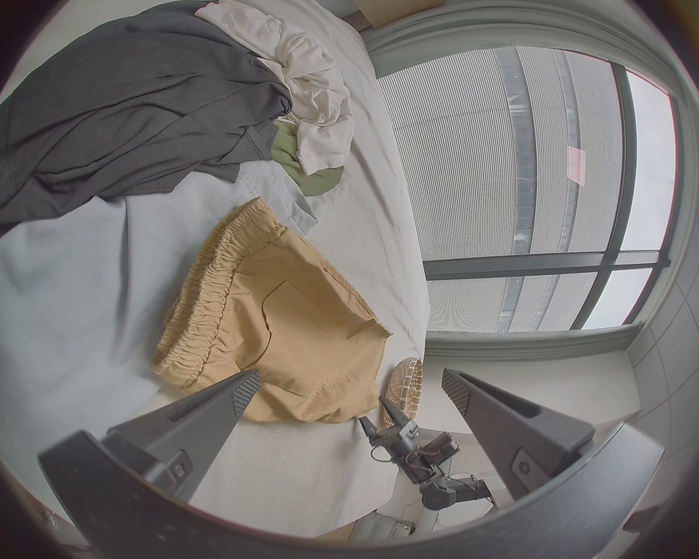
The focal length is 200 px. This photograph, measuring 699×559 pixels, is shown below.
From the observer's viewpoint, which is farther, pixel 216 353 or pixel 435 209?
pixel 435 209

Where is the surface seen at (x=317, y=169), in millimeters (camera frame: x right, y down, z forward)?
(-50, -171, 277)

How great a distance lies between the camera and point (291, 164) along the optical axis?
0.755 feet

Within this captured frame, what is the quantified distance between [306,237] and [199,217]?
16.1 cm

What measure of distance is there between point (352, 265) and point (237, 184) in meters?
0.28

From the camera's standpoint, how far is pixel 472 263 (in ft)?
4.40

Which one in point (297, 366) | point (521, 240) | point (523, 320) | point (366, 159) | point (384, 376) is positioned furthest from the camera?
point (523, 320)

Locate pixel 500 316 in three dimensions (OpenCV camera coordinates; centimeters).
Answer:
(135.3, 33.5, 147.0)

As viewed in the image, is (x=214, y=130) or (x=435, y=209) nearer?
(x=214, y=130)

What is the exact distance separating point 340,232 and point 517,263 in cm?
148.8

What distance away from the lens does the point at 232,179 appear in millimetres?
147

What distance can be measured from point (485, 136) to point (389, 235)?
3.070ft

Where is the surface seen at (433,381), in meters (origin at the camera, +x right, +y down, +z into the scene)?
(0.897, 1.084, 1.839)

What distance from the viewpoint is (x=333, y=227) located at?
34.4 centimetres

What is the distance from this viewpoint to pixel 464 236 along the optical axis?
1.26m

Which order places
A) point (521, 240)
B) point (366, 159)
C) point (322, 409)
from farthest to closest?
point (521, 240), point (366, 159), point (322, 409)

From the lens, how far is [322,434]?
0.29m

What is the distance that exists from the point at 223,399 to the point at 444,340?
6.630 feet

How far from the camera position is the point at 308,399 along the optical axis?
21.8 centimetres

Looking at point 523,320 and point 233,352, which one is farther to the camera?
point 523,320

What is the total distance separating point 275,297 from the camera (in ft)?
0.64

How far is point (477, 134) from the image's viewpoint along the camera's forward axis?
81.2cm

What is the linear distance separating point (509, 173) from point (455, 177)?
351 mm
